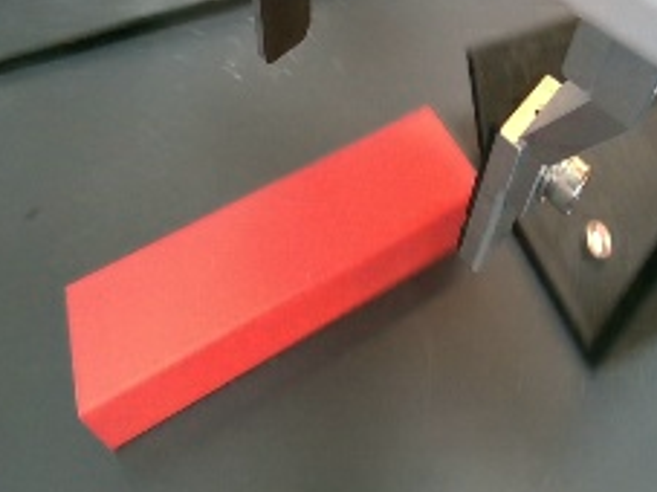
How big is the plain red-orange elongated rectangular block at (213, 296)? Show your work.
Physical span ≈ 15.0 cm
Endpoints: (75, 376), (462, 155)
Span in the image = sqrt((462 - 75)^2 + (376 - 155)^2) = 446 px
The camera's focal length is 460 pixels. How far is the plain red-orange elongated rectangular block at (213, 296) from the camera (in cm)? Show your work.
Depth = focal length * physical span / span in the image = 460 * 15.0 / 446 = 15.5 cm
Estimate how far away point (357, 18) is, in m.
0.274
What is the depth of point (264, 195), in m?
0.175
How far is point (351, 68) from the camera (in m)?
0.252
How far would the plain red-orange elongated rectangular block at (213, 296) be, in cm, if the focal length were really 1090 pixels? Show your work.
Depth = focal length * physical span / span in the image = 1090 * 15.0 / 446 = 36.7 cm
